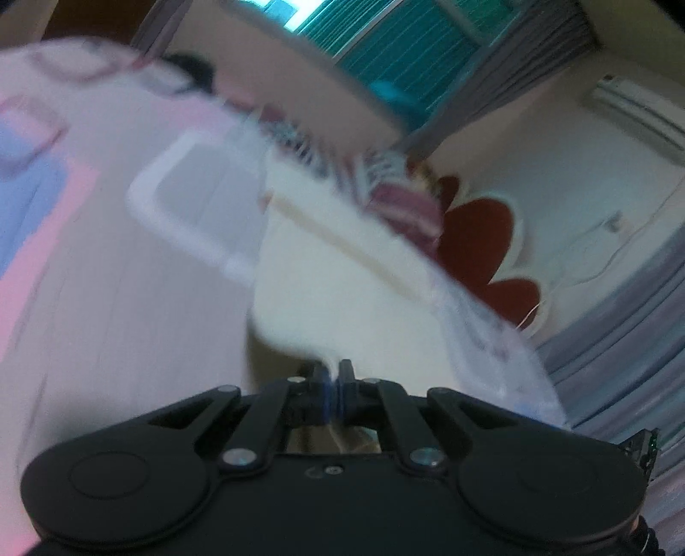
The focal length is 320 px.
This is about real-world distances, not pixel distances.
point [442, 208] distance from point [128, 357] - 2.173 metres
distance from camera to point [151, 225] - 0.228 metres
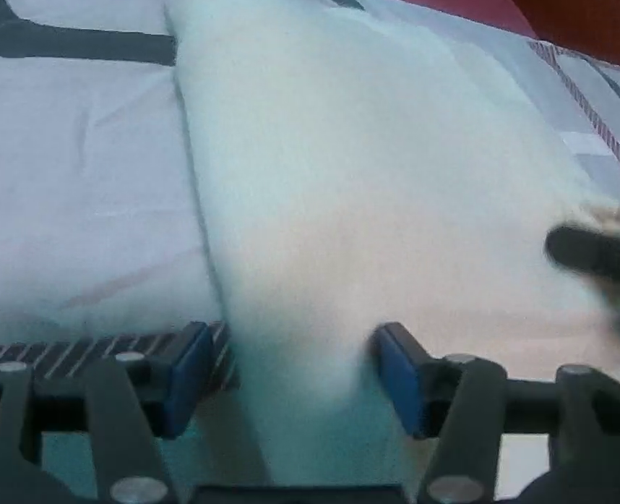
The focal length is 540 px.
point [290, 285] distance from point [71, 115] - 0.104 metres
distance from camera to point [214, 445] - 0.141 metres
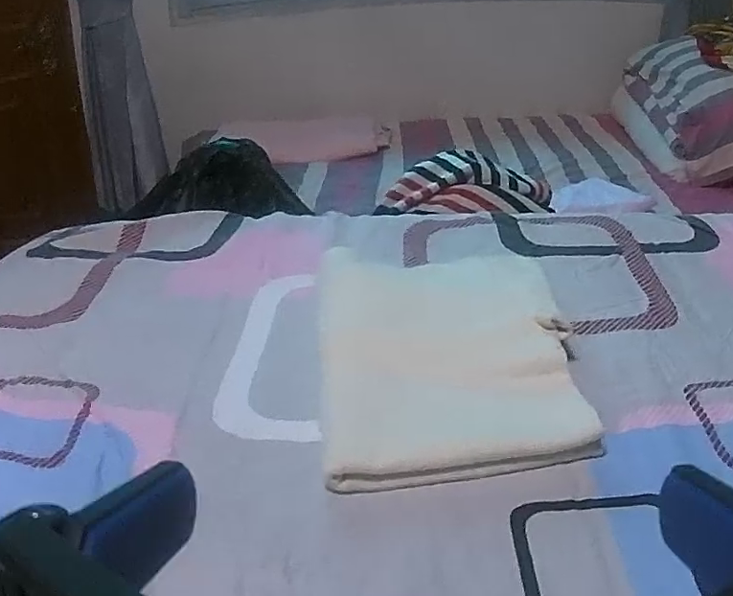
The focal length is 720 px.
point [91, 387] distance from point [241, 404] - 0.103 metres
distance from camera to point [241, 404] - 0.417 metres
